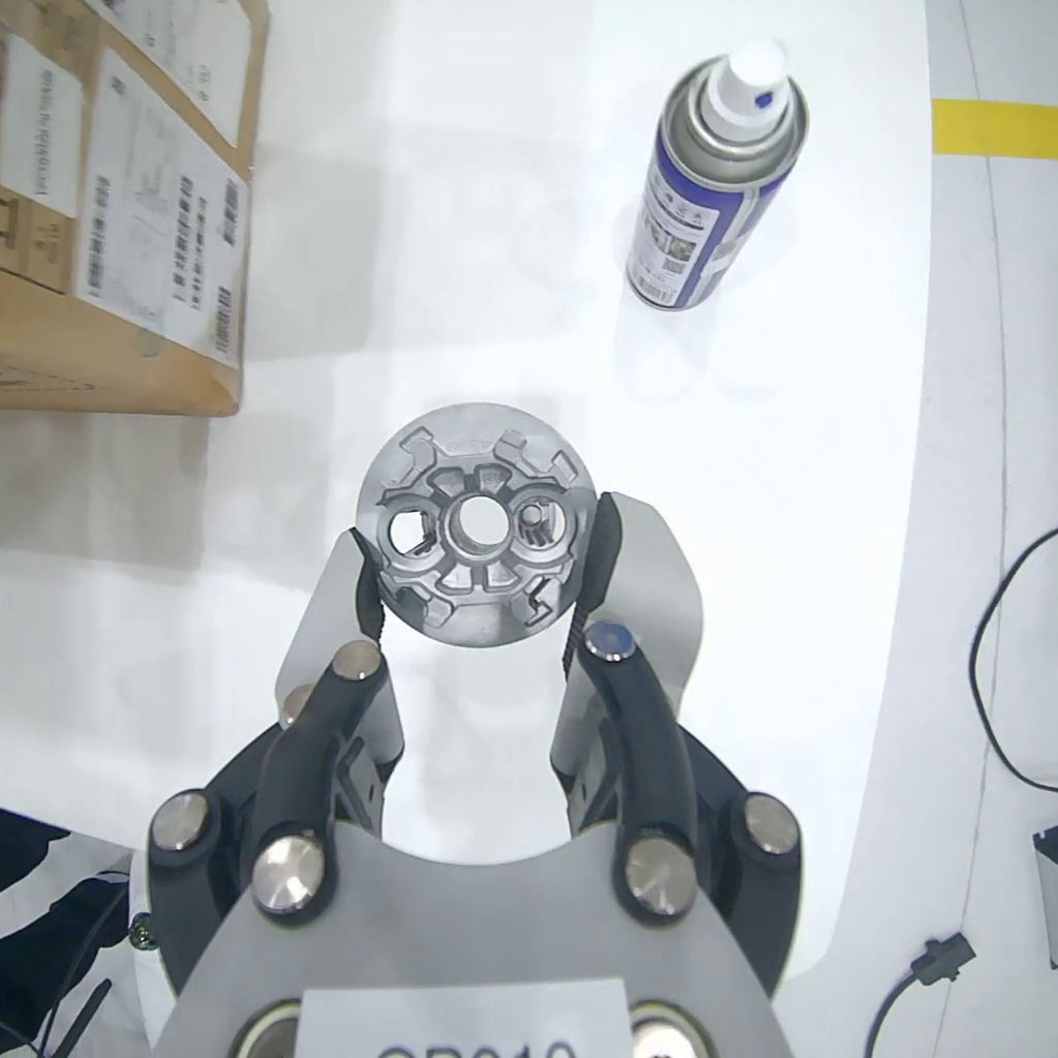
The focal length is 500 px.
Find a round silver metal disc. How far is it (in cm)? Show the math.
Location: (478, 506)
Edge pixels: (449, 642), (496, 405)
Apparent span = √((496 - 449)² + (642 - 405)²) = 242 px
Real span ≈ 5.5 cm
Distance from the camera = focal length × real span / apparent span = 500 × 5.5 / 242 = 11.4 cm
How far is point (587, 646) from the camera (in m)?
0.081
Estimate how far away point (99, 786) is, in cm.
30.4
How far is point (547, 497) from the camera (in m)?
0.112
